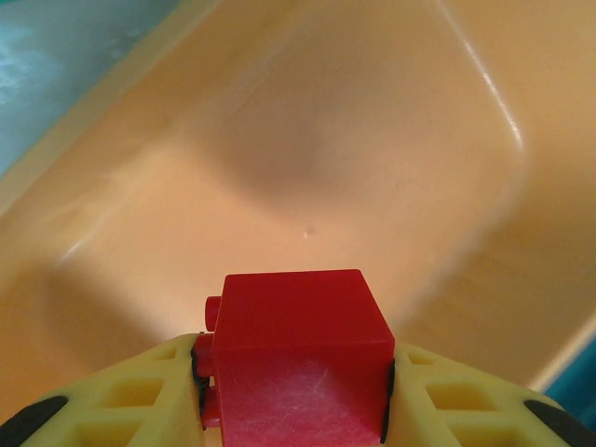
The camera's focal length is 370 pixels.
[request] Tell me: the spot at (283, 264) or the red brick at (298, 345), which is nearer the camera?
[reply] The red brick at (298, 345)
[request] Estimate the camera's range to the orange tub at (372, 140). No need to be exact.
[reply] 16 centimeters
[request] Please tell me whether the spot at (331, 341) or the spot at (485, 81) is farther from the camera.
[reply] The spot at (485, 81)
[request] The spot at (418, 56): less than 35 centimeters from camera?
[reply] Yes
[request] Please tell me the depth of the spot at (276, 280) as seen from the camera. No need to be exact.
[reply] 9 centimeters
